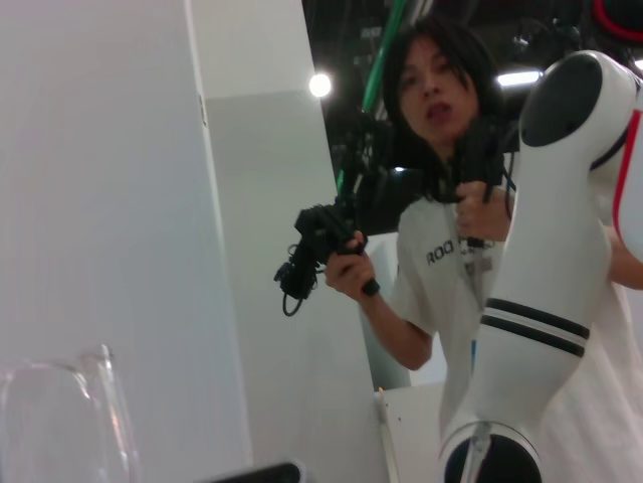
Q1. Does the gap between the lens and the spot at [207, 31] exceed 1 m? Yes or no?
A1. yes

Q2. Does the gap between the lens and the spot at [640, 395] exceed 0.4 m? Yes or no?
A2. yes

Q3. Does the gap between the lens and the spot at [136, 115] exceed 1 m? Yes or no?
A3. no

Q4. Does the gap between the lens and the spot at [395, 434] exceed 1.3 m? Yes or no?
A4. yes

